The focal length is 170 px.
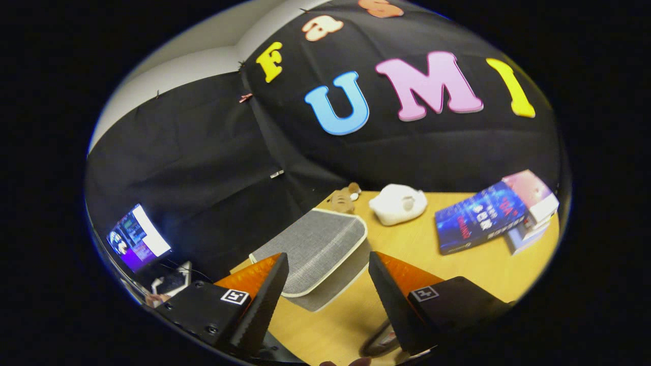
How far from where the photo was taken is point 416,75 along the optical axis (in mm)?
408

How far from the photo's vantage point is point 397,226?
50.8 centimetres

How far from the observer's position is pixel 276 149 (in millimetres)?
1080

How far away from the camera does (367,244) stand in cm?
40.5

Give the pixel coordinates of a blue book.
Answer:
(478, 217)

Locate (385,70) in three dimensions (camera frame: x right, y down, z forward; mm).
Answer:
(218, -530, 460)

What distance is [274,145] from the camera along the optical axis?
106.9 centimetres

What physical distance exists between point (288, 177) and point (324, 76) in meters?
0.787

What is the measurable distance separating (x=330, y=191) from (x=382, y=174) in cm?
40.4

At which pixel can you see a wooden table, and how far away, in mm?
(457, 269), 258 mm

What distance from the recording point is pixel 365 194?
808mm

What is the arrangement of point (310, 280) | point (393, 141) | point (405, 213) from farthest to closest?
point (393, 141) > point (405, 213) > point (310, 280)

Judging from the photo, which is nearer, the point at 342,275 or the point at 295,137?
the point at 342,275

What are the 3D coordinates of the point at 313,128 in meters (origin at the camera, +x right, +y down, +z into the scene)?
(-0.089, -0.381, 0.854)

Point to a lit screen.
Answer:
(137, 238)

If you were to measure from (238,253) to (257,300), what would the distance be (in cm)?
112.4

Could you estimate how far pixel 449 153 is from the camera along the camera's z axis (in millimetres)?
512

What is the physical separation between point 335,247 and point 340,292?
0.163m

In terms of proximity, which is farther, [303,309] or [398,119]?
[398,119]

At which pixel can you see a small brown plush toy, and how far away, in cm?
[343, 198], 74.1 cm

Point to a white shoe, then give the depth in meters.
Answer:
(398, 204), 0.473 meters

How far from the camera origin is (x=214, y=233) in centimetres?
85.8

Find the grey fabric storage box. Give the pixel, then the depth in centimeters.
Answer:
[315,251], 32.2 centimeters
